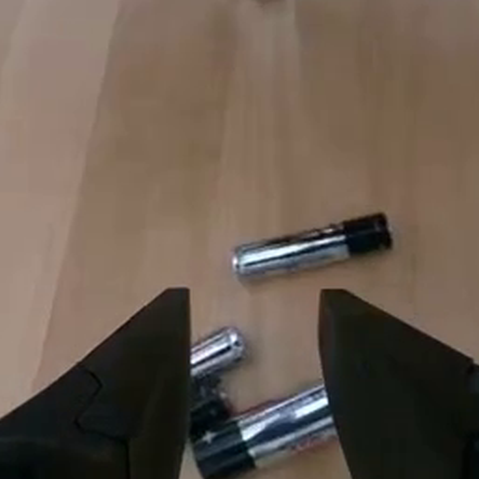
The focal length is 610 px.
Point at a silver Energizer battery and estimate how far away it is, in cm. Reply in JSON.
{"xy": [351, 237], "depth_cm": 16.0}
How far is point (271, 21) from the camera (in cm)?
20.9
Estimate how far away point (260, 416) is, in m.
0.146
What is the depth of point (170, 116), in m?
0.203
